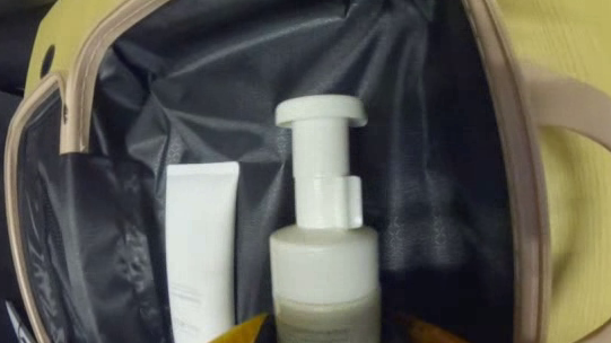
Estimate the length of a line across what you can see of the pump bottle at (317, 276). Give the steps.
Physical span ≈ 3.4 cm
Opposite edges: (272, 279), (379, 273)
Span in pixels = √((379 − 272)² + (279 − 273)²) = 107 px
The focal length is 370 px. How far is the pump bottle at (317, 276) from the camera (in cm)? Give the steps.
Distance from the camera = focal length × physical span / span in pixels = 370 × 3.4 / 107 = 11.8 cm
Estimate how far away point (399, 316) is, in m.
0.125
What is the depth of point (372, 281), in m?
0.112
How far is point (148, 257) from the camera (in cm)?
21.6
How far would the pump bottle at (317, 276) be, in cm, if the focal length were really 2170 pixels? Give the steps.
Distance from the camera = focal length × physical span / span in pixels = 2170 × 3.4 / 107 = 69.0 cm
